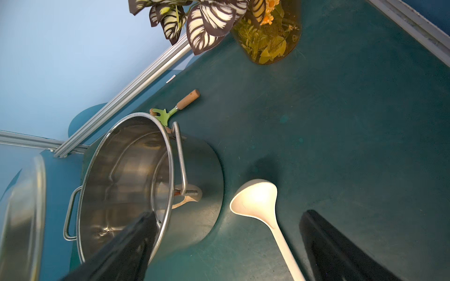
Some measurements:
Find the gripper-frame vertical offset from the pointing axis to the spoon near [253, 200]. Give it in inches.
5.5 in down
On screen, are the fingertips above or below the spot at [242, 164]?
below
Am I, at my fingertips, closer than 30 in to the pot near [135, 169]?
yes
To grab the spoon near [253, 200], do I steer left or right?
right
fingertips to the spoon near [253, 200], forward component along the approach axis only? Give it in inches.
5.7 in
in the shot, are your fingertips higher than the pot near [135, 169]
no
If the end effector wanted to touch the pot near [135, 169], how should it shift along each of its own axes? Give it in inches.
9.2 in left, 6.6 in down and 10.4 in forward
